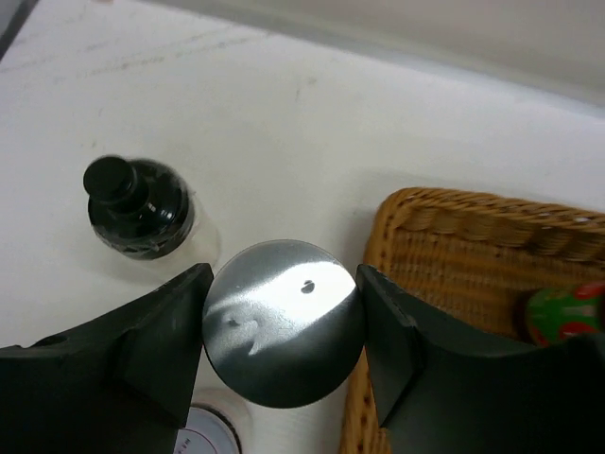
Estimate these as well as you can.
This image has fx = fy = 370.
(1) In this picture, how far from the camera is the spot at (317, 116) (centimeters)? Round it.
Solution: 36 cm
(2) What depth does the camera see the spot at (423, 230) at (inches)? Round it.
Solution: 12 in
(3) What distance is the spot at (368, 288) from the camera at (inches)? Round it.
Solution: 5 in
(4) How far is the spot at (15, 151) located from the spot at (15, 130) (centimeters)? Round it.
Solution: 2 cm
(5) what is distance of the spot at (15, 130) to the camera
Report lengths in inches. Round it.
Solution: 13 in
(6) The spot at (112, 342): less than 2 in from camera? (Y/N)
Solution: N
